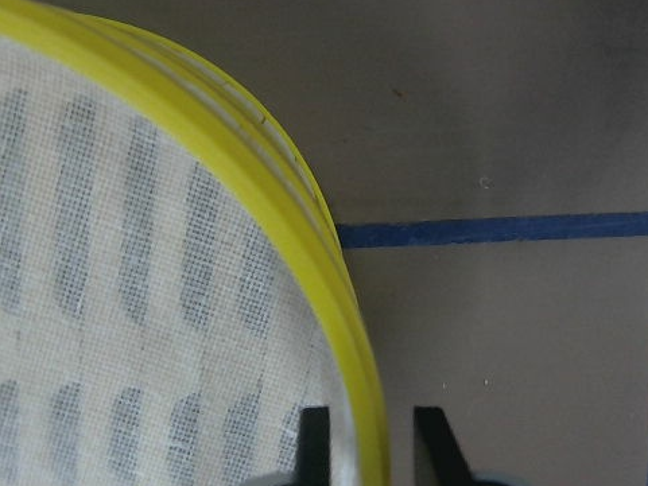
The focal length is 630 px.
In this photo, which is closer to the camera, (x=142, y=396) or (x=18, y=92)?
(x=18, y=92)

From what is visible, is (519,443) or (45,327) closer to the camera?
(45,327)

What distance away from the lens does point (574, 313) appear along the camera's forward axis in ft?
0.852

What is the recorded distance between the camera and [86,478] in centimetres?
17.4

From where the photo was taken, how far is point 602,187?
0.811 feet

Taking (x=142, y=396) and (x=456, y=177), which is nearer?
(x=142, y=396)

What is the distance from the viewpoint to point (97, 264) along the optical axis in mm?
159

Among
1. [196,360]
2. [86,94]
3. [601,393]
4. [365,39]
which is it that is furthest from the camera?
[601,393]

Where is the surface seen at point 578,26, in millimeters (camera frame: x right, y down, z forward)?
(95, -81, 231)

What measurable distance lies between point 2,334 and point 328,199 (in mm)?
123

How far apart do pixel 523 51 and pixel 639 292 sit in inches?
4.36

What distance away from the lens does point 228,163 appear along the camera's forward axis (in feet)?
0.401

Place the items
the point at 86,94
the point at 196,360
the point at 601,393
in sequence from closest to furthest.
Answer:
the point at 86,94, the point at 196,360, the point at 601,393

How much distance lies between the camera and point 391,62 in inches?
9.09

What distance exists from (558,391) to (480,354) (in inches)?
1.53

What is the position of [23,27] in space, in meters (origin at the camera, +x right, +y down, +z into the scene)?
(-0.057, -0.041, 0.116)

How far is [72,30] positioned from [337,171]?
5.23 inches

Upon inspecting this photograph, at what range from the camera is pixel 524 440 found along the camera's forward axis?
0.273 m

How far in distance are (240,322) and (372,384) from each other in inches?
1.68

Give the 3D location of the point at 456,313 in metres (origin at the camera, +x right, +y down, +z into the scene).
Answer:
(0.054, 0.029, 0.257)

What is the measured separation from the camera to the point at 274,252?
155 mm

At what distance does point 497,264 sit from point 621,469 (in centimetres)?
11.3

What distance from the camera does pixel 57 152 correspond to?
0.495 feet
